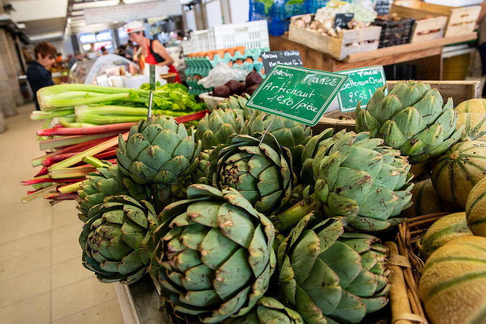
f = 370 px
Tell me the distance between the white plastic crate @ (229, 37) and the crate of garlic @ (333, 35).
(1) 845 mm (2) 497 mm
(2) 497 mm
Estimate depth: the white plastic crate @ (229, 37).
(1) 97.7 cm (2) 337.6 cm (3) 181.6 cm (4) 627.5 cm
(3) 181.6 cm
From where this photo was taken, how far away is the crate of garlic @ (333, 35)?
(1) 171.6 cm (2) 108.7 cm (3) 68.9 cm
(1) 171.6 cm
